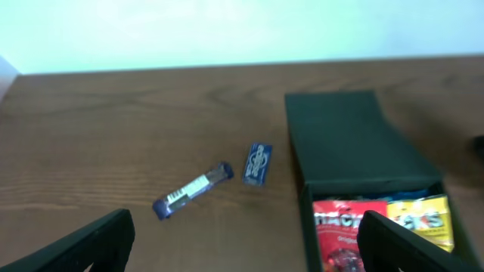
[request] What is the depth gap between the gripper fingertips and the blue wrapper at (261, 150), along the approach direction only (inches)?
[reply] 12.8 inches
[request] Is the blue wrapper at (261, 150) located at the right of the gripper, in this picture? True or false?
[reply] true
